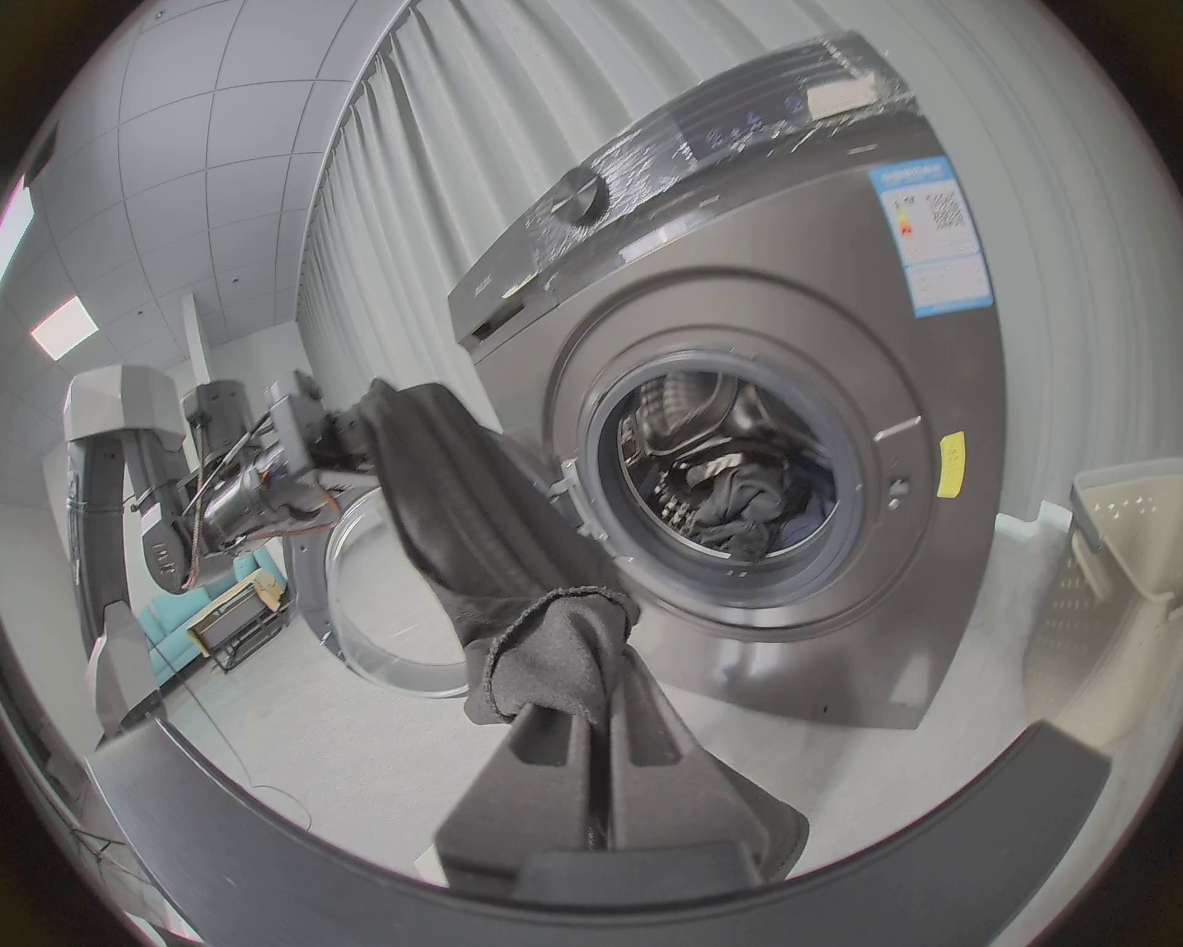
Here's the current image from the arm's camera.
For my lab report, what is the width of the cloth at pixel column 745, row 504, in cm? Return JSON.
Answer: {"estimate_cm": 11.5}
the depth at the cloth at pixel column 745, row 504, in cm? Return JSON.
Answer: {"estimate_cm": 45.3}
